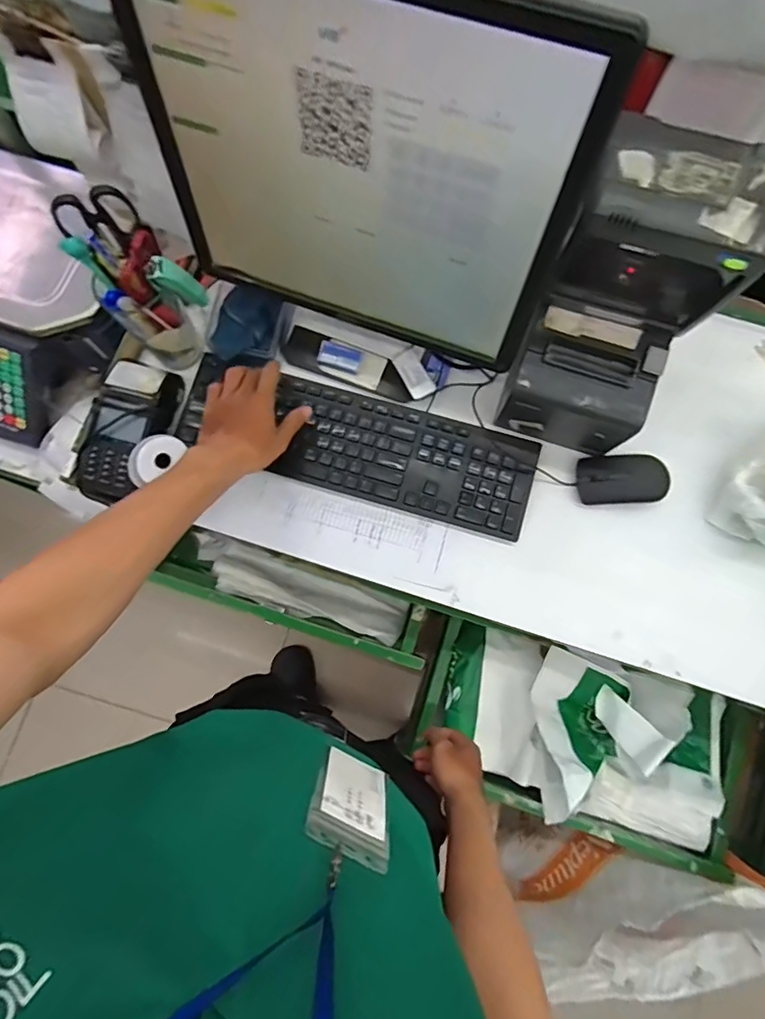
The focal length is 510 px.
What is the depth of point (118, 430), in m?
0.590
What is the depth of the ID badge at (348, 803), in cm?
40.6
